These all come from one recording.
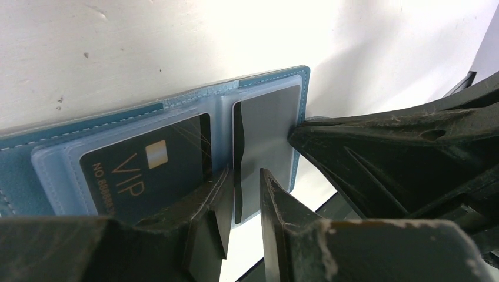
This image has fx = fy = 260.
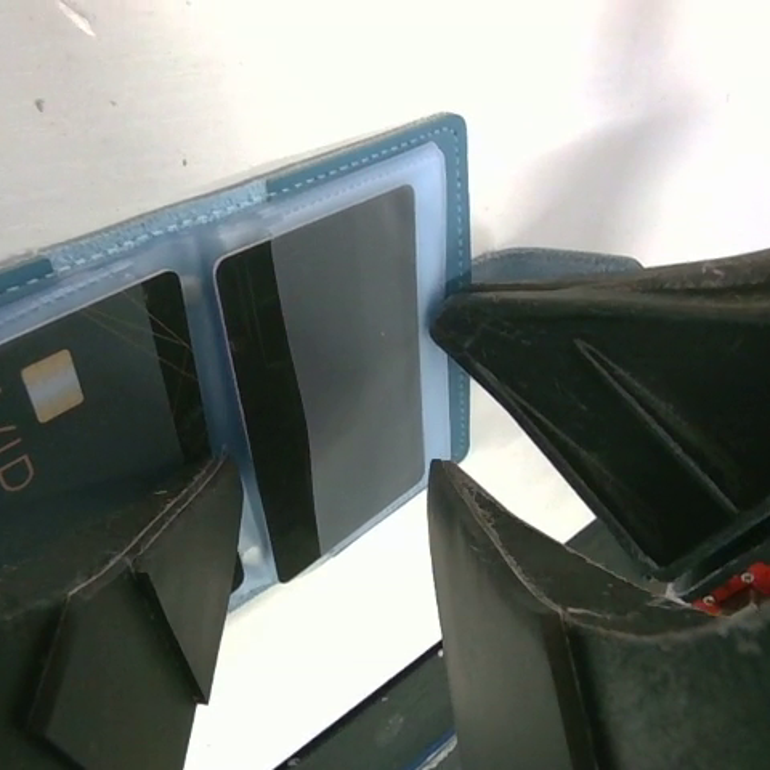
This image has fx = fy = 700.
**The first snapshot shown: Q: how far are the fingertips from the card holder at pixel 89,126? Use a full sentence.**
The distance from the fingertips to the card holder at pixel 89,126 is 83 millimeters.

